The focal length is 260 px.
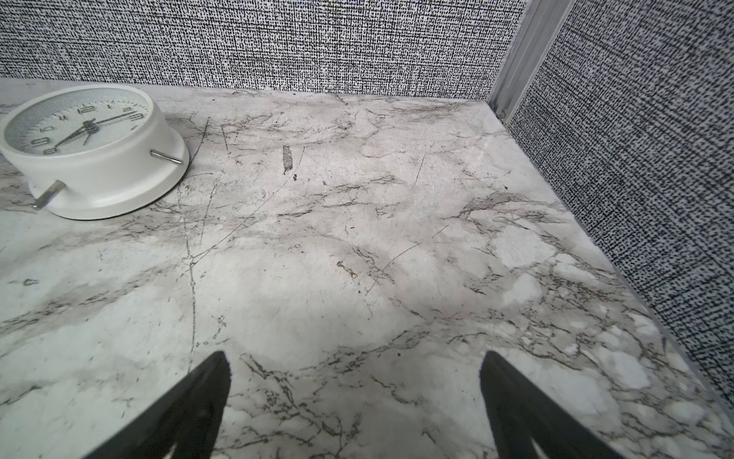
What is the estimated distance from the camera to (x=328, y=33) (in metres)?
0.366

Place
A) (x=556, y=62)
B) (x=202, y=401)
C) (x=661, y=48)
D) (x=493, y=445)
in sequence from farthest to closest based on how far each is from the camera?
(x=556, y=62) > (x=661, y=48) > (x=493, y=445) > (x=202, y=401)

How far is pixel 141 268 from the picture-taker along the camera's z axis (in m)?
0.186

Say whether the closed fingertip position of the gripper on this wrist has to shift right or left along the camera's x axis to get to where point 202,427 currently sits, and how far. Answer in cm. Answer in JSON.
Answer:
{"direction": "left", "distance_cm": 4.8}

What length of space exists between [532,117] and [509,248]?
0.277 m

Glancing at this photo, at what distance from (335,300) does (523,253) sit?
16.7 centimetres

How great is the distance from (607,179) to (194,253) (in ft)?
1.398

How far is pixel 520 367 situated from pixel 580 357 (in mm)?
47

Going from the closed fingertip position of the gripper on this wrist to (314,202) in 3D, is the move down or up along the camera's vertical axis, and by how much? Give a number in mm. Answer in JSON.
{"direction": "up", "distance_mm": 67}

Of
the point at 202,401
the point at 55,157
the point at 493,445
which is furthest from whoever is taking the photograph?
the point at 55,157

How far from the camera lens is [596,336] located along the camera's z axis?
0.183 metres

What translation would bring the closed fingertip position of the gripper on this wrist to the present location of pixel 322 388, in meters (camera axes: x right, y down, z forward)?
(-0.019, 0.041, 0.056)

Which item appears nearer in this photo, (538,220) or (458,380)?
(458,380)

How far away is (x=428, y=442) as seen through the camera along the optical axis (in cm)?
13.9

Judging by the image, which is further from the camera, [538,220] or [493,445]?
[538,220]

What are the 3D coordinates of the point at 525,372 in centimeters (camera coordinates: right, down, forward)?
(10.8, 9.1, 16.4)

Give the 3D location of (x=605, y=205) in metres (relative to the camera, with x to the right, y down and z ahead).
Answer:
(0.286, -0.016, 0.294)

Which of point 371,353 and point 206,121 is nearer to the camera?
point 371,353

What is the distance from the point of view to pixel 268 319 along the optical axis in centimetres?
17.1

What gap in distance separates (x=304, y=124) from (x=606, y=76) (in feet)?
1.159

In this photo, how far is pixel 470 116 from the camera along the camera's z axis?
368mm

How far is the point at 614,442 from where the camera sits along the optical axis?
0.146 metres

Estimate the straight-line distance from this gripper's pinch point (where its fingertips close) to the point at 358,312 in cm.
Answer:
8.5

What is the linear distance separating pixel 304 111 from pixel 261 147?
0.283 ft

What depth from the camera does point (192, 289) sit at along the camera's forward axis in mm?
180

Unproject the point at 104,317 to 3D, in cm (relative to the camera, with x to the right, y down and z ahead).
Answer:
(-16.2, 5.8, 16.4)

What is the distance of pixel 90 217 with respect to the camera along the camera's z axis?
20.4 centimetres
